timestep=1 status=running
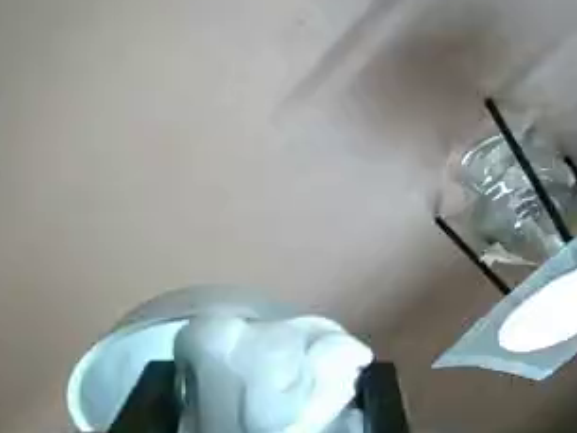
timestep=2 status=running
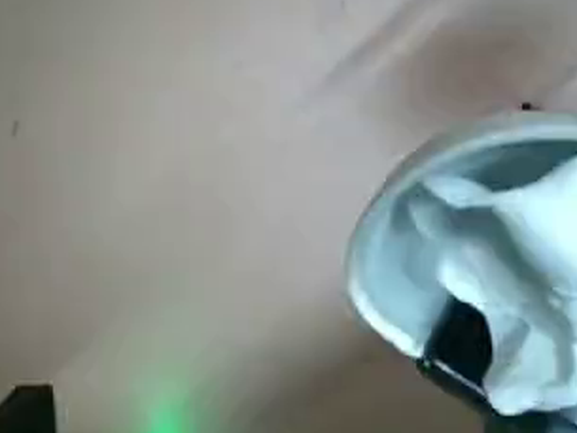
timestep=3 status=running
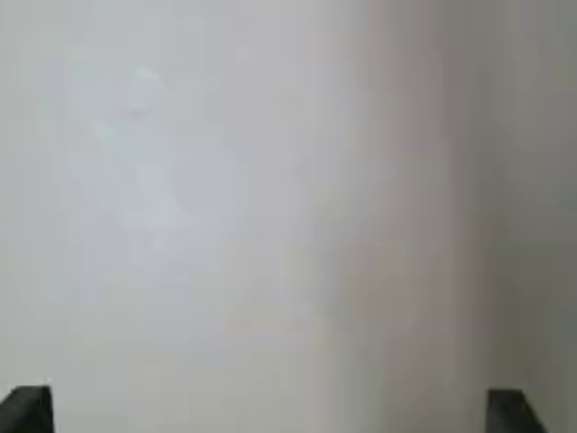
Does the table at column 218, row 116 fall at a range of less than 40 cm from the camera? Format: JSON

{"value": false}

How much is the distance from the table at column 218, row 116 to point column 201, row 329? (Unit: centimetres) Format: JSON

{"value_cm": 18.1}

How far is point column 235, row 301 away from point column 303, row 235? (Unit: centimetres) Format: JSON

{"value_cm": 7.9}

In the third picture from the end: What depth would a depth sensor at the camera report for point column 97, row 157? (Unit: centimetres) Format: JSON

{"value_cm": 42.2}

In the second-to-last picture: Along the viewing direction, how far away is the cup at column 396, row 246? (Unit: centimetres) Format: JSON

{"value_cm": 26.3}

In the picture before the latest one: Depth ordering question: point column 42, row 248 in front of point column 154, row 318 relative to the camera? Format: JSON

{"value": true}

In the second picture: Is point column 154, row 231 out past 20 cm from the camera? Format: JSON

{"value": true}

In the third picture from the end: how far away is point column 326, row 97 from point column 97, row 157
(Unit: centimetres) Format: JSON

{"value_cm": 13.8}

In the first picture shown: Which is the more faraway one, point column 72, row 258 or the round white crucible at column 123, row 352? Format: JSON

{"value": "point column 72, row 258"}

